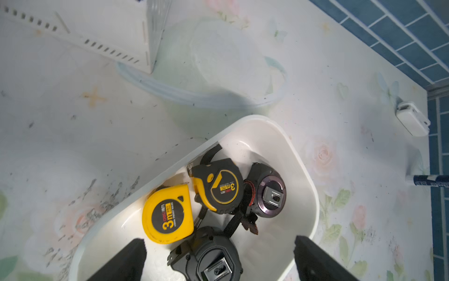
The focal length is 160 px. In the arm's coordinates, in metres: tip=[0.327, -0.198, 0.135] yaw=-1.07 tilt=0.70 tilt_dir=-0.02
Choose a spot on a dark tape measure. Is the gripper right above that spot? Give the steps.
Dark tape measure: at (217, 179)
Spot straight below the gripper: (187, 206)
Gap right in the picture ≈ 0.034 m
Gap up in the picture ≈ 0.029 m
Picture right, in the arm's axes = (cos(yaw), sin(yaw)) = (cos(-1.07), sin(-1.07)) = (0.480, -0.877)
Picture up, in the arm's axes = (-sin(yaw), cos(yaw)) = (0.877, 0.480)
Move = gap right * picture right + gap up * picture up = 0.034 * (0.480, -0.877) + 0.029 * (0.877, 0.480) = (0.042, -0.016) m
New position = tip + move = (0.327, -0.198) + (0.042, -0.016) = (0.369, -0.214) m
Distance to move = sqrt(0.042^2 + (-0.016)^2) = 0.045 m
Lined up (within 0.02 m)? 0.045 >= 0.02, so no
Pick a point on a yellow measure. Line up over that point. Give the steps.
Yellow measure: at (167, 218)
Spot straight below the gripper: (187, 206)
Gap right in the picture ≈ -0.022 m
Gap up in the picture ≈ -0.009 m
Picture right, in the arm's axes = (cos(yaw), sin(yaw)) = (cos(-1.07), sin(-1.07)) = (0.480, -0.877)
Picture up, in the arm's axes = (-sin(yaw), cos(yaw)) = (0.877, 0.480)
Move = gap right * picture right + gap up * picture up = -0.022 * (0.480, -0.877) + (-0.009) * (0.877, 0.480) = (-0.018, 0.015) m
New position = tip + move = (0.327, -0.198) + (-0.018, 0.015) = (0.309, -0.183) m
Distance to move = sqrt((-0.018)^2 + 0.015^2) = 0.023 m
Lined up before moving (within 0.02 m)? 0.023 >= 0.02, so no
